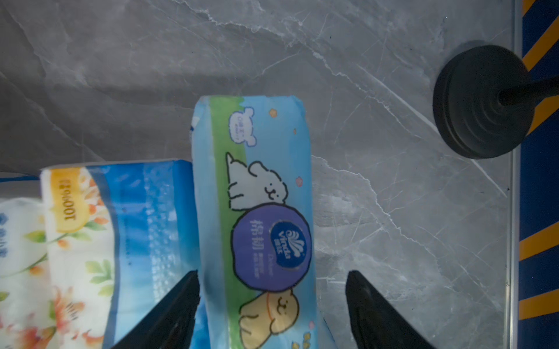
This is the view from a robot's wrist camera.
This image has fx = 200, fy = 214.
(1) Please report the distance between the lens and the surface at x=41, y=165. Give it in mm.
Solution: 170
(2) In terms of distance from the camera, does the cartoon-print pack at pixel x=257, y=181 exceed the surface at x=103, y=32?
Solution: no
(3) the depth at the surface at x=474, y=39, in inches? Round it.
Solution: 9
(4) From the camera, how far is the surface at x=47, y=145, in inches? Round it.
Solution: 7
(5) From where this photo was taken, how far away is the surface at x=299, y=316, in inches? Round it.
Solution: 4
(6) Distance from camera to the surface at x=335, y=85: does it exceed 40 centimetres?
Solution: no
